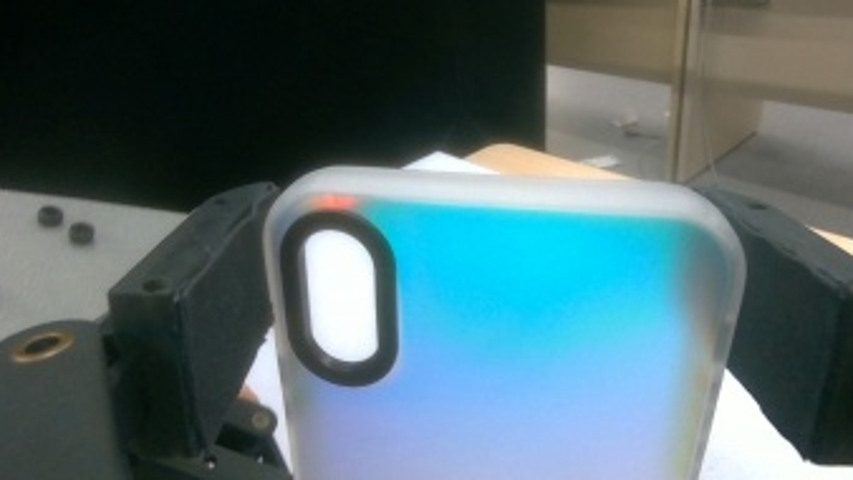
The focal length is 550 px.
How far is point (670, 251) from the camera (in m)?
0.07
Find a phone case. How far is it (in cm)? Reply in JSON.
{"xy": [505, 334], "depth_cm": 7.6}
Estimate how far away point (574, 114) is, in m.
2.39
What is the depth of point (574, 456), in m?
0.08
